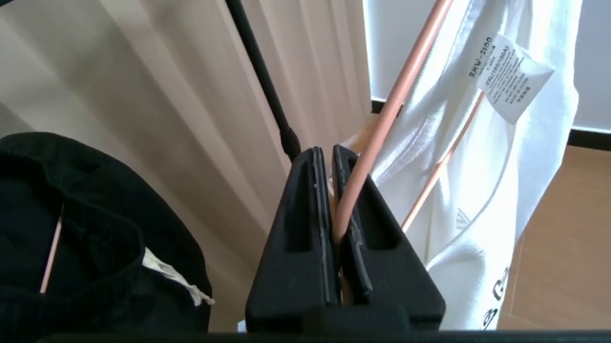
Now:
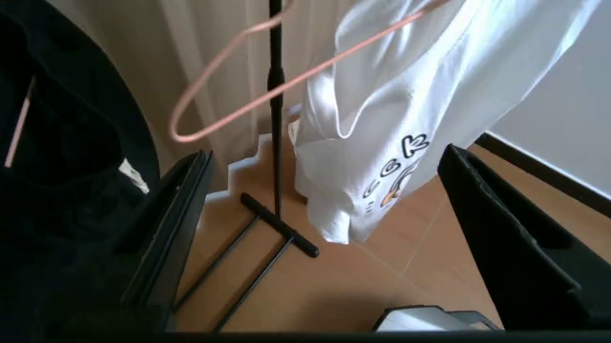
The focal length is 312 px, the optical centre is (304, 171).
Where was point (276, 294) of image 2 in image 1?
out of view
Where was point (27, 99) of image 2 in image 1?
[58, 223]
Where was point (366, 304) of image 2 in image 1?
out of view
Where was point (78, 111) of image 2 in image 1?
[100, 221]
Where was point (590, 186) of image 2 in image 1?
out of view
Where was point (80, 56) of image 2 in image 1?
[102, 173]
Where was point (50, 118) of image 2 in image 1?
[78, 234]
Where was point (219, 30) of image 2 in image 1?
[233, 116]
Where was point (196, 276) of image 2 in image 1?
out of view
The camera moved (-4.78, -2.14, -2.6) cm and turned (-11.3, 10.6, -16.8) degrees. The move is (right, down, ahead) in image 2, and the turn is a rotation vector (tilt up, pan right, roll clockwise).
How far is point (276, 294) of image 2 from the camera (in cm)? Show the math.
Match in image 1: out of view, so can't triangulate
Depth by eye ≈ 113.3 cm
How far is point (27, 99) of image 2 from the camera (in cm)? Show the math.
Match in image 1: (58, 223)
Lens distortion: small
Corrected for the turn = (58, 223) rotated by (11.3, -10.6, 16.8) degrees = (-52, 68)
Parallax in x = -52 - 27 = -79 px
Pixels from centre = -52 - 304 = -356 px
Depth = (focal length × move right - pixels from centre × move ahead) / parallax = (312 × (-4.78) - (-356) × (-2.6)) / (-79) = (-1491.36 - 925.6) / (-79) = -2416.96 / (-79) = 30.6 cm
